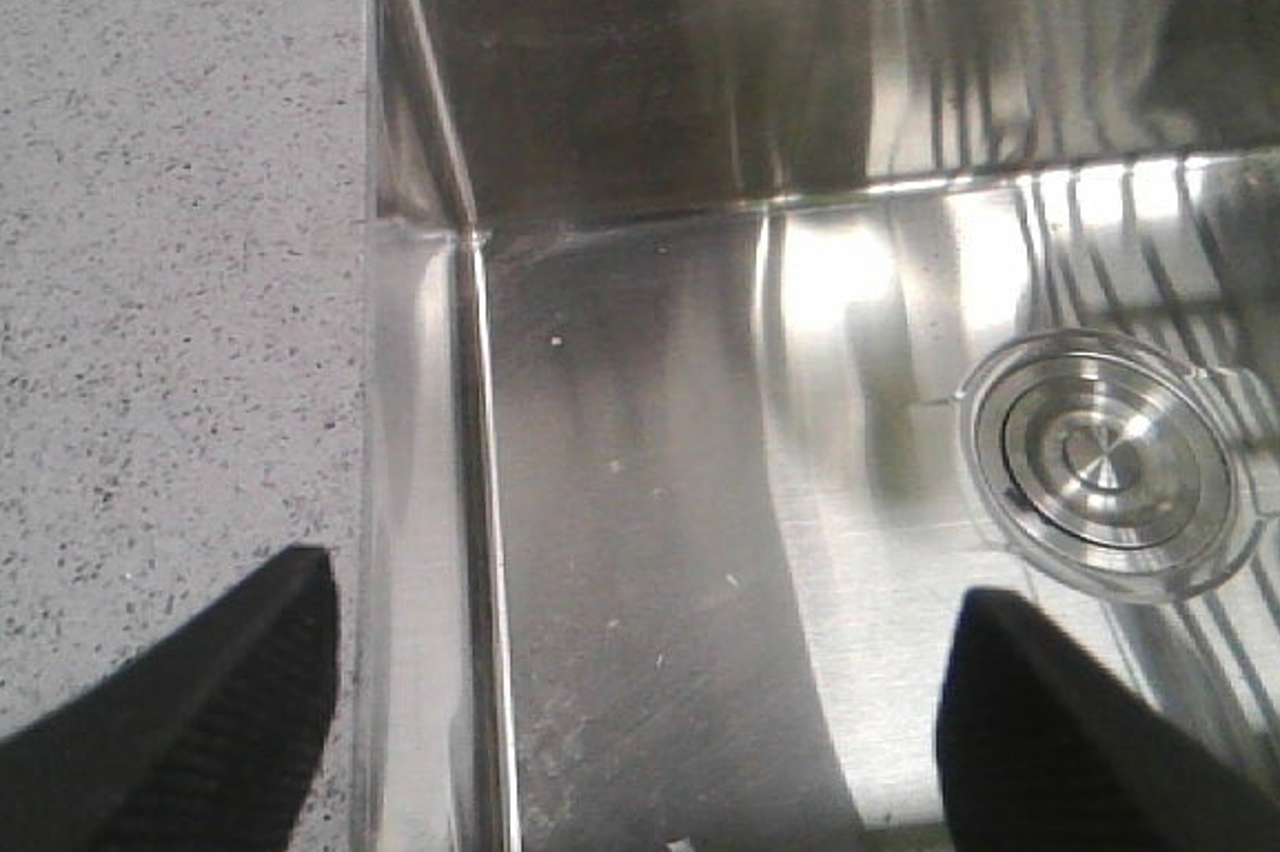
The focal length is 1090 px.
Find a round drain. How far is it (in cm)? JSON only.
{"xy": [1099, 460], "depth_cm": 50.9}
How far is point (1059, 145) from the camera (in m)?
0.580
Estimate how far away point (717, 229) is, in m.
0.570
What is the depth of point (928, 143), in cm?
56.7
